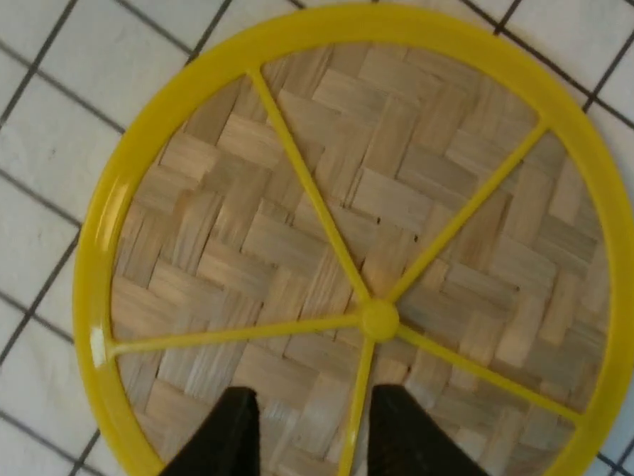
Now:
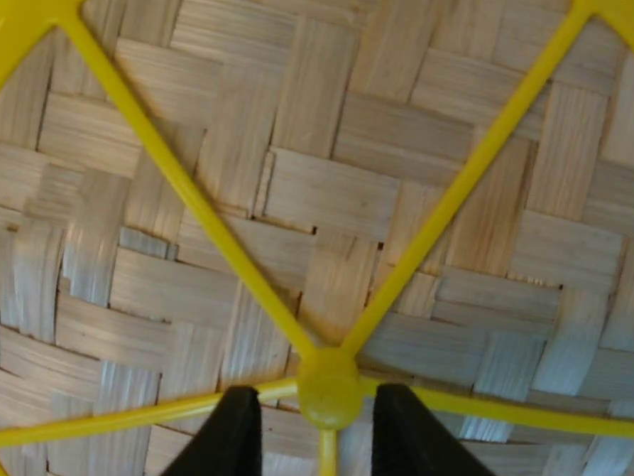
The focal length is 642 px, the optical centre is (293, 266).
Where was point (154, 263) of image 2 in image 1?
[276, 226]
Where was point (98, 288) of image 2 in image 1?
[236, 237]
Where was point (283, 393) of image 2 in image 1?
[342, 325]
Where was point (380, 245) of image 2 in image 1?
[416, 238]
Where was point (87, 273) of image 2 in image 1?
[230, 226]
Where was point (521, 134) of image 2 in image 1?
[503, 188]
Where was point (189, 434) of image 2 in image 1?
[272, 352]
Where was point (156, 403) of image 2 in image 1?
[254, 325]
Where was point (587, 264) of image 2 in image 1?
[536, 273]
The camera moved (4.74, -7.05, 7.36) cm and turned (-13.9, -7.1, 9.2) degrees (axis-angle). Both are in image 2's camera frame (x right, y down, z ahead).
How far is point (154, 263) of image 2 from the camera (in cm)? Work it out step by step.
In image 1: (276, 226)
Lens distortion: small
With the camera's turn undone = (276, 226) rotated by (13.9, 7.1, -9.2) degrees = (337, 61)
Shift in y = 61 - 263 = -202 px
Pixels from centre = 61 - 266 = -205 px
Depth = (focal length * move down - pixels from centre * move ahead) / shift = (642 * (-7.05) - (-205) * 7.36) / (-202) = (-4526.1 - (-1508.8)) / (-202) = -3017.3 / (-202) = 14.9 cm
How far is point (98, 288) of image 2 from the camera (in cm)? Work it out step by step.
In image 1: (236, 237)
Lens distortion: small
With the camera's turn undone = (236, 237) rotated by (13.9, 7.1, -9.2) degrees = (298, 80)
Shift in y = 80 - 288 = -208 px
Pixels from centre = 80 - 266 = -186 px
Depth = (focal length * move down - pixels from centre * move ahead) / shift = (642 * (-7.05) - (-186) * 7.36) / (-208) = (-4526.1 - (-1368.96)) / (-208) = -3157.14 / (-208) = 15.2 cm
